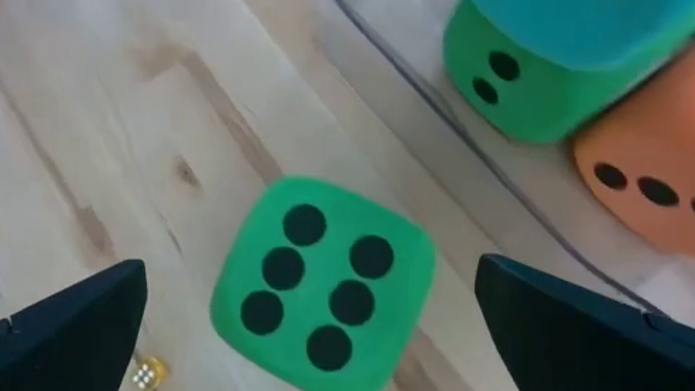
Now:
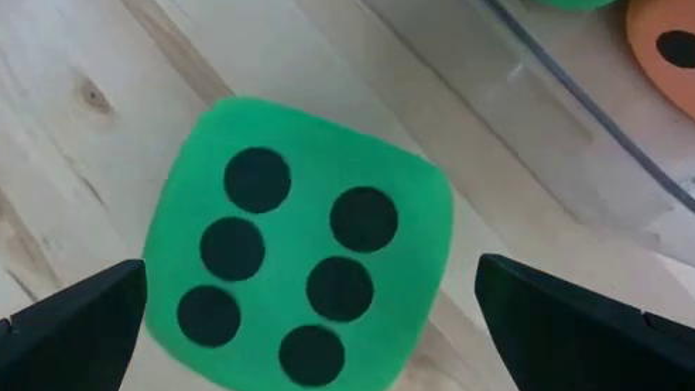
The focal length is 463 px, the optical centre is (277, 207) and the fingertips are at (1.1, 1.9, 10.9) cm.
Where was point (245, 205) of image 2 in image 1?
[294, 240]
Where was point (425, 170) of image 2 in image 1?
[417, 231]
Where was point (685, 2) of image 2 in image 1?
[606, 142]
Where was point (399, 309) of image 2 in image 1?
[391, 321]
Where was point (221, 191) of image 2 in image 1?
[280, 229]
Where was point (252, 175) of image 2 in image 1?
[301, 221]
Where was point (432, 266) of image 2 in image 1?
[417, 293]
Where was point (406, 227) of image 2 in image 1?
[399, 265]
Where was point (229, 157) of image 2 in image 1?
[287, 208]
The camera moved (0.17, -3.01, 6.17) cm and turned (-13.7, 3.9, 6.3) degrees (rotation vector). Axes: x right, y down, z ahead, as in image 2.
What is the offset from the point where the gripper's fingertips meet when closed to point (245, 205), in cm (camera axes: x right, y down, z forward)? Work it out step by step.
In image 1: (294, 240)
Lens distortion: small
Without the rotation = (294, 240) rotated by (13.7, -3.9, -6.3) degrees = (260, 128)
Shift in y = 128 − 205 = -77 px
Pixels from centre = 128 − 207 = -79 px
Depth = (focal length × move down − pixels from centre × move ahead) / shift = (463 × (-3.01) − (-79) × 6.17) / (-77) = (-1393.63 − (-487.43)) / (-77) = -906.2 / (-77) = 11.8 cm
Right of the camera = (x − centre x) × depth / focal length = (245 − 277) × 11.8 / 463 = -0.8 cm
Down from the camera = (y − centre y) × depth / focal length = (205 − 207) × 11.8 / 463 = -0.1 cm
From the fingertips = (right, down, depth) − fingertips = (-0.8, -0.1, 11.8) − (1.1, 1.9, 10.9) = (-1.9, -2.0, 0.9) cm
Would closing now pinch that exact spot? maybe
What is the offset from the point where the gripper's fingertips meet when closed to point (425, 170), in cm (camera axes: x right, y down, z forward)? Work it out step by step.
In image 1: (417, 231)
Lens distortion: small
Without the rotation = (417, 231) rotated by (13.7, -3.9, -6.3) degrees = (381, 106)
Shift in y = 106 − 170 = -64 px
Pixels from centre = 106 − 207 = -101 px
Depth = (focal length × move down − pixels from centre × move ahead) / shift = (463 × (-3.01) − (-101) × 6.17) / (-64) = (-1393.63 − (-623.17)) / (-64) = -770.46 / (-64) = 12.0 cm
Right of the camera = (x − centre x) × depth / focal length = (425 − 277) × 12.0 / 463 = 3.8 cm
Down from the camera = (y − centre y) × depth / focal length = (170 − 207) × 12.0 / 463 = -1.0 cm
From the fingertips = (right, down, depth) − fingertips = (3.8, -1.0, 12.0) − (1.1, 1.9, 10.9) = (2.7, -2.9, 1.1) cm
Would closing now pinch that exact spot? no
